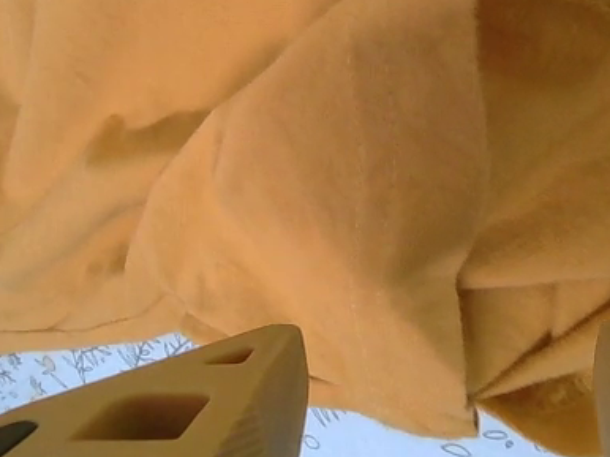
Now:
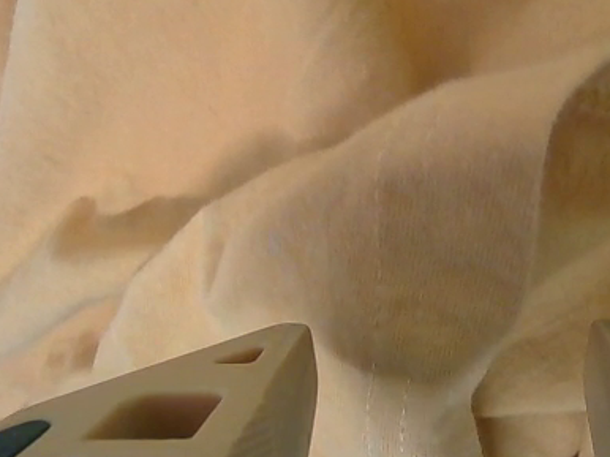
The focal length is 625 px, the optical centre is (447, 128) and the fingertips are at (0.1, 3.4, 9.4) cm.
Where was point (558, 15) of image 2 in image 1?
out of view
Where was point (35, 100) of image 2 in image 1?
[66, 18]
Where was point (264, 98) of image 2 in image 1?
[269, 8]
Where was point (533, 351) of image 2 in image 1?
[507, 230]
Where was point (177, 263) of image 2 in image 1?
[192, 165]
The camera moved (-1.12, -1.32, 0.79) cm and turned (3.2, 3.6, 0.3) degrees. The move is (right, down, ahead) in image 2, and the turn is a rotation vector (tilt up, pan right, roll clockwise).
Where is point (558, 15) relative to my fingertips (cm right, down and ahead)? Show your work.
Same point in image 1: out of view, so can't triangulate
Depth ≈ 10.3 cm
Right of the camera = (x − centre x) × depth ÷ focal length = (558 − 447) × 10.3 ÷ 625 = 1.8 cm
Down from the camera = (y − centre y) × depth ÷ focal length = (15 − 128) × 10.3 ÷ 625 = -1.9 cm
Offset = (right, down, depth) − fingertips = (1.8, -1.9, 10.3) − (0.1, 3.4, 9.4) = (1.7, -5.3, 0.9) cm
Would the fingertips close on that exact spot? no
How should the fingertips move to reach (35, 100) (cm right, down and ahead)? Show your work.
Same point in image 1: (66, 18)
Lens distortion: small
Corrected for the turn = (66, 18) rotated by (-3.2, -3.6, -0.3) degrees = (13, 52)
Shift in y = 52 − 100 = -48 px
Pixels from centre = 52 − 128 = -76 px
Depth = (focal length × move down − pixels from centre × move ahead) ÷ shift = (625 × (-1.32) − (-76) × 0.79) ÷ (-48) = (-825 − (-60.04)) ÷ (-48) = -764.96 ÷ (-48) = 15.9 cm
Right of the camera = (x − centre x) × depth ÷ focal length = (35 − 447) × 15.9 ÷ 625 = -10.5 cm
Down from the camera = (y − centre y) × depth ÷ focal length = (100 − 128) × 15.9 ÷ 625 = -0.7 cm
Offset = (right, down, depth) − fingertips = (-10.5, -0.7, 15.9) − (0.1, 3.4, 9.4) = (-10.6, -4.1, 6.5) cm
Would the fingertips close on that exact spot? no
